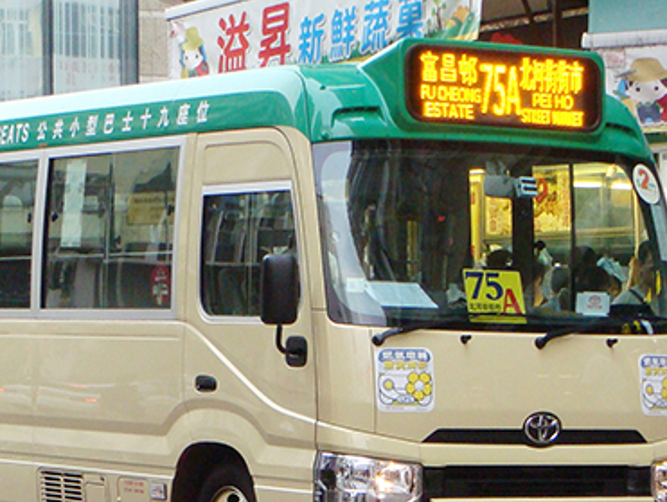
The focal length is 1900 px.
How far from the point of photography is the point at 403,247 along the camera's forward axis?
9388 millimetres

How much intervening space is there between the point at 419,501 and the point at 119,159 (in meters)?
2.88

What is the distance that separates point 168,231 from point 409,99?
5.30ft

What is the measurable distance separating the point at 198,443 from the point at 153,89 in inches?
82.4

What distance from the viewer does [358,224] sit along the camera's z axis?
9.39 meters

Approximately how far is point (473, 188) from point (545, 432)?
1285mm

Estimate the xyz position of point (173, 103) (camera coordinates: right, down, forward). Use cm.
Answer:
(-88, -81, 1052)

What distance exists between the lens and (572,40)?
693 inches

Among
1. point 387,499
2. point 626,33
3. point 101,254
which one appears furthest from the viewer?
point 626,33

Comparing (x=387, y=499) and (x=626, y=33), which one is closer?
(x=387, y=499)

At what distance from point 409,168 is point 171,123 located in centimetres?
161

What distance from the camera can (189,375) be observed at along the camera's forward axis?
10.1 m

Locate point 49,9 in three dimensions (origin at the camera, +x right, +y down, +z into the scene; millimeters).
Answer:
(-6085, -5162, 40743)

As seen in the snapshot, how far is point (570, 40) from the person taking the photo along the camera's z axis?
17621 mm

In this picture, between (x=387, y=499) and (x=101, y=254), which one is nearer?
(x=387, y=499)

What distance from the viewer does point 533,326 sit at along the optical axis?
31.6ft

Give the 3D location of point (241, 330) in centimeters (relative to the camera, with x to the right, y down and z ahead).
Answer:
(-47, 41, 976)

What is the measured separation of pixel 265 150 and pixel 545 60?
156 cm

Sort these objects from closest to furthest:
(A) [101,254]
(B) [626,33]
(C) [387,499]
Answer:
(C) [387,499], (A) [101,254], (B) [626,33]

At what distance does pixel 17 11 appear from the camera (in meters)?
40.4

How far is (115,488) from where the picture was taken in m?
10.5

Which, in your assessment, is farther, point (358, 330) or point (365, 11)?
point (365, 11)

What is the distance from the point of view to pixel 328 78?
968 cm
